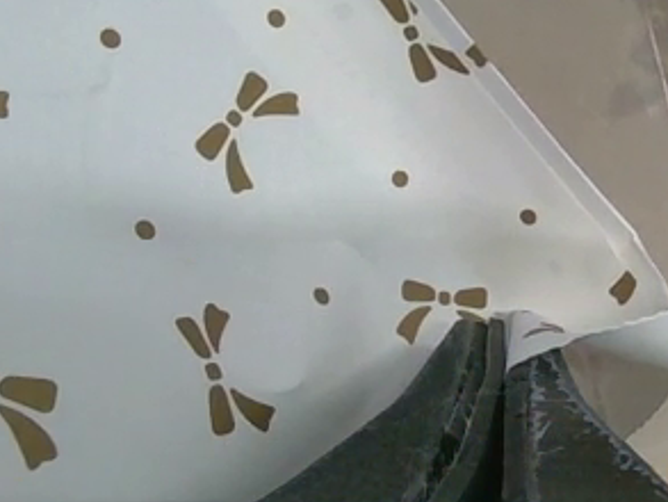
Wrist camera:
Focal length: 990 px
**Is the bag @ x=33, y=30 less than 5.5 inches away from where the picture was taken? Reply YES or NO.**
NO

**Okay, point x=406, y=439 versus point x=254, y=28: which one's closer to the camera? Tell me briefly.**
Point x=406, y=439.

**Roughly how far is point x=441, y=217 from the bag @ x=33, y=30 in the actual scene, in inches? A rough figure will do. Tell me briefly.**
approx 3 inches

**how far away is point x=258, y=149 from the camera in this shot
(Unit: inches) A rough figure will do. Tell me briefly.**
Roughly 8 inches from the viewpoint.

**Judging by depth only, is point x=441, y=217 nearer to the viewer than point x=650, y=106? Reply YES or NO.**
YES

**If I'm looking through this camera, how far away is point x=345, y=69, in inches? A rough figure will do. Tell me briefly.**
Somewhere near 7 inches.

